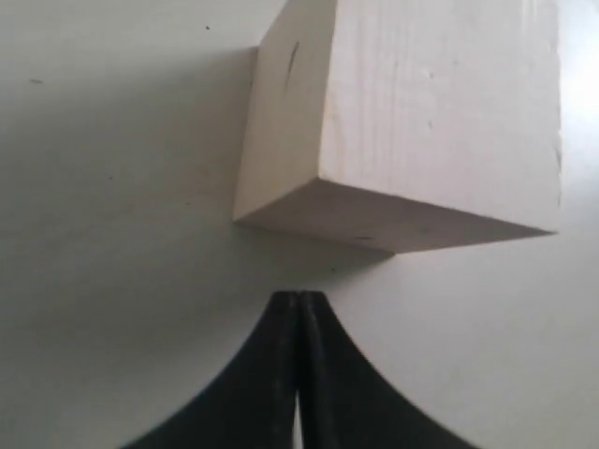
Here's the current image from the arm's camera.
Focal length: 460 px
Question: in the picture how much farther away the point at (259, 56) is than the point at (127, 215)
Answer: 1.2 inches

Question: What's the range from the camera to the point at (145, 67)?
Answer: 7.1 inches

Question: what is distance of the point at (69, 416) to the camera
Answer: 5.8 inches

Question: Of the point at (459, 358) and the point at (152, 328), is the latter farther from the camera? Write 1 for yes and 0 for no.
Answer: 0

